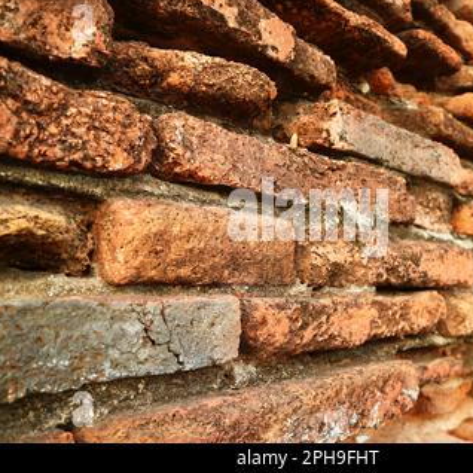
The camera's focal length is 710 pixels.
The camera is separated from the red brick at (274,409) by 403 millimetres.
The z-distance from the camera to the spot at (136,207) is 367 millimetres.
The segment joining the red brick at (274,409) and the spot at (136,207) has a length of 137 millimetres.
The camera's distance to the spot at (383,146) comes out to 513 millimetres.
